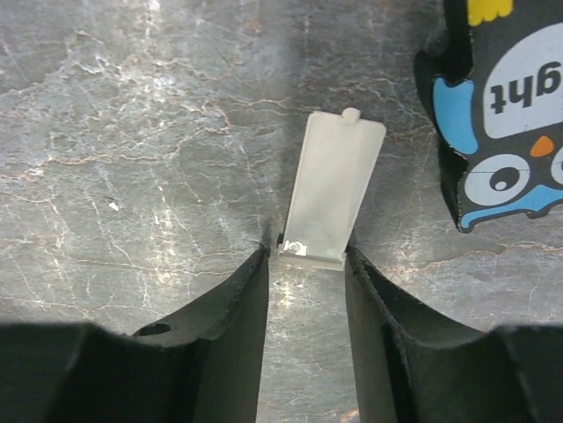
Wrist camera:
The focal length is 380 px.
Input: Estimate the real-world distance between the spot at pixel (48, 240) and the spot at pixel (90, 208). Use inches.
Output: 1.1 in
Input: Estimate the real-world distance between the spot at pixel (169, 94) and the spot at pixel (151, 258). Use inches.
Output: 2.8 in
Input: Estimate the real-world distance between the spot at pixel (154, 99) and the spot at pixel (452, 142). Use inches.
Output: 3.3 in
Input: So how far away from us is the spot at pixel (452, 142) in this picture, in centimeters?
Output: 9.4 cm
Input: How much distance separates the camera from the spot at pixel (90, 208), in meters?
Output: 0.141 m
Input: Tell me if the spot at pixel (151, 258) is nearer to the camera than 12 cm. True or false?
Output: false
